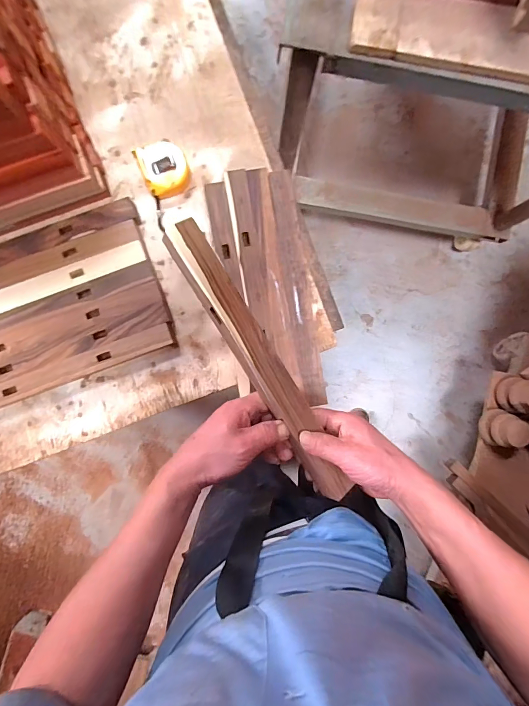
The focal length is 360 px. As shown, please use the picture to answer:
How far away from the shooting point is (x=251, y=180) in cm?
49.1

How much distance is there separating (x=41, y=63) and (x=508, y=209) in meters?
1.154

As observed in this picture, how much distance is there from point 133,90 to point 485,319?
125.2 centimetres

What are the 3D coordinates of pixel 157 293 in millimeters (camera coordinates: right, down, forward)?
(-147, -83, 495)

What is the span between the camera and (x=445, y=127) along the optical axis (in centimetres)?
127.4

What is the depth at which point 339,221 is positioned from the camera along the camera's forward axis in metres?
1.230

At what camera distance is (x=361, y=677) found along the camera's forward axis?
20.5 centimetres

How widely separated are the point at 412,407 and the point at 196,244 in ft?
3.692

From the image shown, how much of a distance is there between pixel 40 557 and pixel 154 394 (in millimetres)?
1140

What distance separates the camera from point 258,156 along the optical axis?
0.518m

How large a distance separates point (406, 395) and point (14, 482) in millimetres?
1392

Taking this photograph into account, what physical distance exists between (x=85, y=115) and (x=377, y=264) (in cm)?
98.1

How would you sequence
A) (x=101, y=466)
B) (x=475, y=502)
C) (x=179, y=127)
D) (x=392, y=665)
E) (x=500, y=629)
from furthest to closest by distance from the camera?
(x=101, y=466) > (x=475, y=502) > (x=179, y=127) > (x=500, y=629) > (x=392, y=665)

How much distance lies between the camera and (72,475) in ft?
4.083

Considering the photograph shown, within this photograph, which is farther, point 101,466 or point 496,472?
point 101,466

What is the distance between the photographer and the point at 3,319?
1.612ft

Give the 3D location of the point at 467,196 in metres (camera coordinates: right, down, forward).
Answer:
(0.744, -0.575, 1.316)

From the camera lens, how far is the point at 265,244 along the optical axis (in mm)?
491

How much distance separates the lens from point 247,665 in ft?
0.770

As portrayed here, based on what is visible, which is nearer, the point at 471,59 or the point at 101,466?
the point at 471,59

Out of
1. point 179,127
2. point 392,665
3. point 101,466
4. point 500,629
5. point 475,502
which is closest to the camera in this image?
point 392,665

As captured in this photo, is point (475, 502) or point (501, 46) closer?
point (501, 46)

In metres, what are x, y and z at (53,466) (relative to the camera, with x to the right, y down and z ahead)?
(-0.740, 0.398, 1.254)
